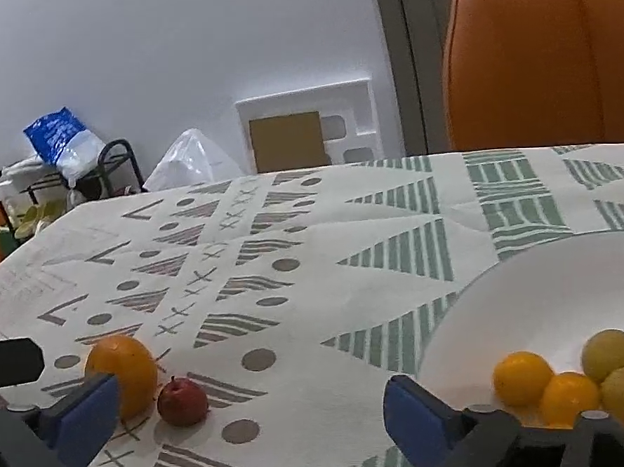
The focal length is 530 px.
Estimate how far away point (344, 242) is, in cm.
36.3
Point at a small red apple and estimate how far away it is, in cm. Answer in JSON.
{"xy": [183, 404], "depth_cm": 25.1}
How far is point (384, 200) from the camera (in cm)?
39.9
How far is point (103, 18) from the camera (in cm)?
173.9
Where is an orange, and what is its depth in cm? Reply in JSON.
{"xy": [121, 357], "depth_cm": 26.4}
